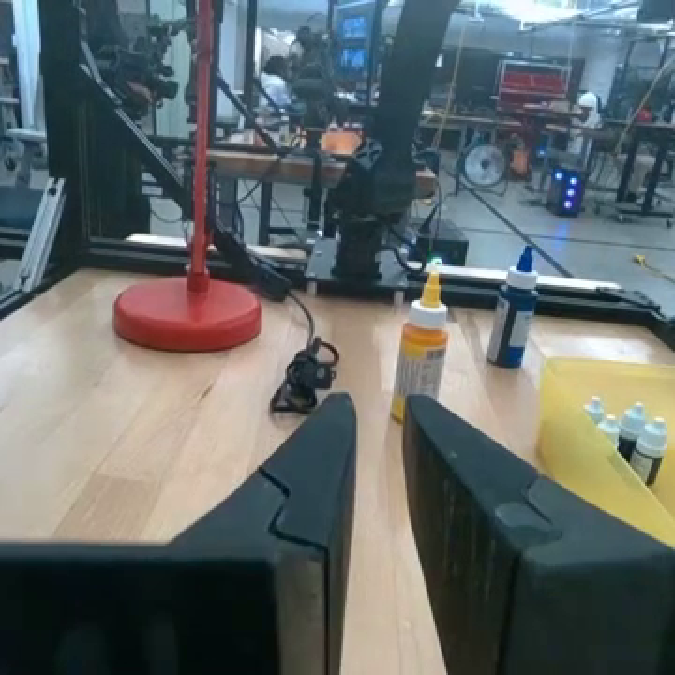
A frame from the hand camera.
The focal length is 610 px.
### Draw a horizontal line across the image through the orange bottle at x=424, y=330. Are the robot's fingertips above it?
No

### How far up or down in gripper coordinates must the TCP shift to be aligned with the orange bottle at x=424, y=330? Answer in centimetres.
Down by 9.6 cm

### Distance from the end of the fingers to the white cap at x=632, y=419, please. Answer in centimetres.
About 38.8 cm

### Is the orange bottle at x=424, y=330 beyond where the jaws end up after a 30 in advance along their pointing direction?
No

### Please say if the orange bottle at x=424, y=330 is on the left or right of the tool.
Right

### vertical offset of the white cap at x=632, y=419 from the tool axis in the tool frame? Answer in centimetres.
Down by 14.9 cm

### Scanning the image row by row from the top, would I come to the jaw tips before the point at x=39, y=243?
No

